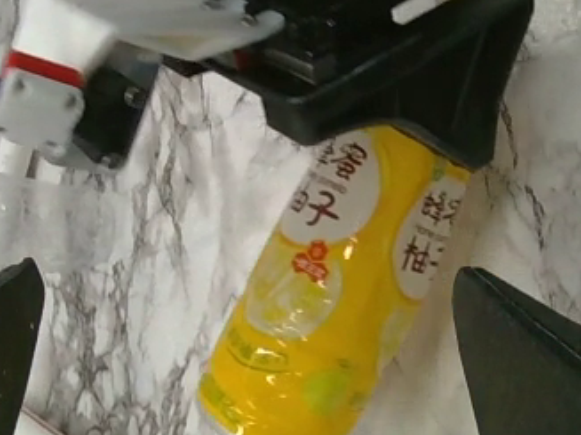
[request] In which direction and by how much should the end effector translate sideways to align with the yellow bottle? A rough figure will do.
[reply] 1 inch right
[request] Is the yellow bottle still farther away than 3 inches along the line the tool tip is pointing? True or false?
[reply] False
